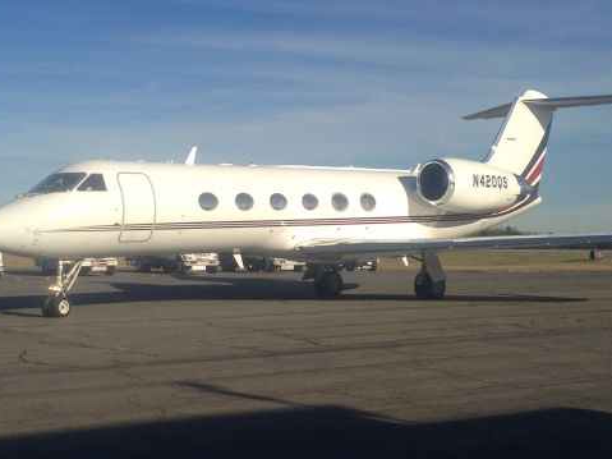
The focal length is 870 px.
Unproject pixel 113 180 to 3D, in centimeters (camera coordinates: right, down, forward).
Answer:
(-415, -104, 1879)

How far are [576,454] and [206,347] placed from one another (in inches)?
280

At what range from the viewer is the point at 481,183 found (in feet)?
78.0

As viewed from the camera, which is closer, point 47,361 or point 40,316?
point 47,361

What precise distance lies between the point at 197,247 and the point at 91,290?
716 centimetres

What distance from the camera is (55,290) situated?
1750 cm

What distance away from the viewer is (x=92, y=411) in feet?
27.3

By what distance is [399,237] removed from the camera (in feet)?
77.8

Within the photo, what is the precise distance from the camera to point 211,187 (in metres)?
20.4

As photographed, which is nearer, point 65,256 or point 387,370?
point 387,370

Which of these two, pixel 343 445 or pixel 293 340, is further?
pixel 293 340

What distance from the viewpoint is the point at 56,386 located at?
960cm

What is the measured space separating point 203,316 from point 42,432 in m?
10.2

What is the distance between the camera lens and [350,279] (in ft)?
111

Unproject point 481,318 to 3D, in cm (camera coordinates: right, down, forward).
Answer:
(337, 172, 1678)

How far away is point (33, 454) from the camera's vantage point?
6.71 m

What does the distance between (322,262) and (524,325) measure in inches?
338

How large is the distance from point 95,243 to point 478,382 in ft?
35.3

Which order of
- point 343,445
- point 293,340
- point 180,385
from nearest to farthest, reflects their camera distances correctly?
1. point 343,445
2. point 180,385
3. point 293,340

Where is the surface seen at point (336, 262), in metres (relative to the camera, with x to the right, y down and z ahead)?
(0.82, 0.88, 23.23)

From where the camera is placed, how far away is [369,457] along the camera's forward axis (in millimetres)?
6652

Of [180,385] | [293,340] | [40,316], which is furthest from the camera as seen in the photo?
[40,316]

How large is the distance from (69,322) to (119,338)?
268 centimetres
